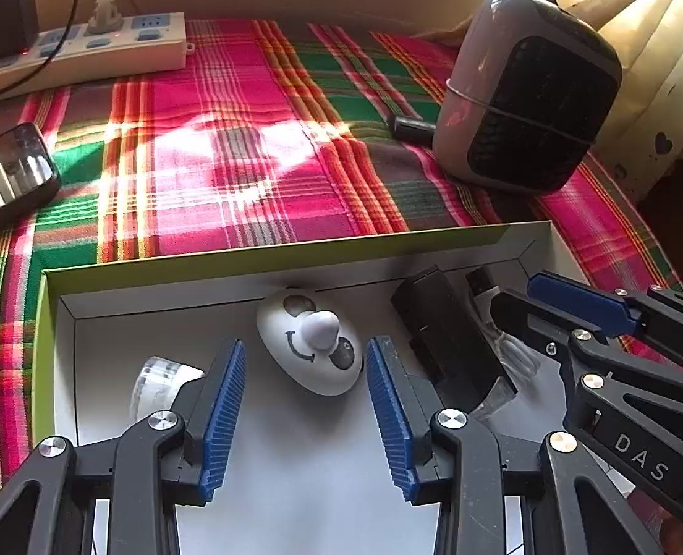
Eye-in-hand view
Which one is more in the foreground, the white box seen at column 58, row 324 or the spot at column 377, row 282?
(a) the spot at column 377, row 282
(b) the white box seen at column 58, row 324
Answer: b
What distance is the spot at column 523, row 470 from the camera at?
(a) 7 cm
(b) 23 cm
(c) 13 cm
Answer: a
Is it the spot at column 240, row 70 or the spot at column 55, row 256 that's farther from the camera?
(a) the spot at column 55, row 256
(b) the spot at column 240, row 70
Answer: b
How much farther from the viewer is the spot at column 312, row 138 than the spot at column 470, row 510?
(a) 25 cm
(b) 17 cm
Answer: b
